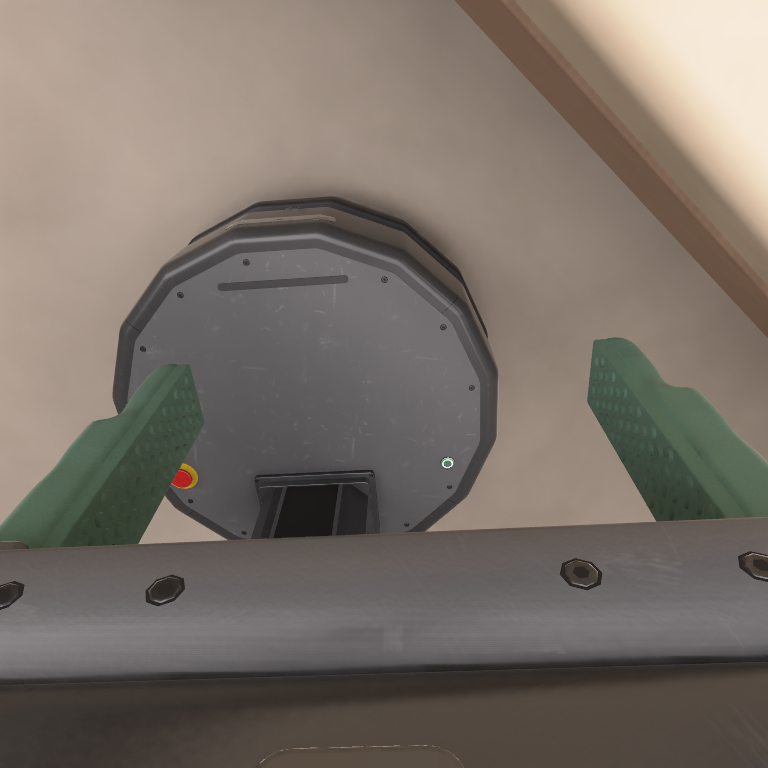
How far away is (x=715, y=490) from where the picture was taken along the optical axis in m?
0.099

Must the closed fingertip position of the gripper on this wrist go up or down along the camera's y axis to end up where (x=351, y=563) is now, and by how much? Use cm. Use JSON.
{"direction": "down", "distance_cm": 2.3}

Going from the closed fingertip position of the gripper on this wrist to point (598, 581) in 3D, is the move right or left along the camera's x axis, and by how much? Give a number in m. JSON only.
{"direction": "right", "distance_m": 0.023}

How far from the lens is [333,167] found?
89.6 centimetres

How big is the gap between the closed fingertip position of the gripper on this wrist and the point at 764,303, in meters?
0.157

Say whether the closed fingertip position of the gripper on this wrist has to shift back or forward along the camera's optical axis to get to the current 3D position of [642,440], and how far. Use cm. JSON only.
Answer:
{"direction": "back", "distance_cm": 3.8}

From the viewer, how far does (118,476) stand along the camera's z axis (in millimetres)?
120

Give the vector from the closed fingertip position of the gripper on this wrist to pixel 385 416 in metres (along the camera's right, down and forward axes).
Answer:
(0.000, 0.046, 0.652)

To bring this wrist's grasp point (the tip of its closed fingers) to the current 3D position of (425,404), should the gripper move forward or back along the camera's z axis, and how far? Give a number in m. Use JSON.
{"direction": "forward", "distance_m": 0.642}

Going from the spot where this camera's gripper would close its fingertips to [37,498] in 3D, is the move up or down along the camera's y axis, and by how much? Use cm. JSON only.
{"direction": "down", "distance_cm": 2.2}

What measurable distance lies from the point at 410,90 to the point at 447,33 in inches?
3.43

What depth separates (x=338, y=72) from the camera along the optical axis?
0.834 meters

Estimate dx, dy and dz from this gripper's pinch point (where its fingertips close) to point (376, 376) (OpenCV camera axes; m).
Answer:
(-0.012, -0.010, 0.622)

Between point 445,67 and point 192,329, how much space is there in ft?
1.694

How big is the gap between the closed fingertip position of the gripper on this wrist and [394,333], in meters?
0.595

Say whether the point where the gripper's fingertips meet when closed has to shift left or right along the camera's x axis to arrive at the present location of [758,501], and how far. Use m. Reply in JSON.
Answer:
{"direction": "right", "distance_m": 0.059}

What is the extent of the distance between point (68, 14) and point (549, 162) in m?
0.722

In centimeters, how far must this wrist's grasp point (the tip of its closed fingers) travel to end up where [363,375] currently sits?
62.3

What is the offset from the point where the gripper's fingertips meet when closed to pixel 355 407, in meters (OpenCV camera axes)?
(-0.042, 0.033, 0.647)

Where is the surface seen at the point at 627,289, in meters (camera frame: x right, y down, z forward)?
(0.413, -0.160, 0.979)
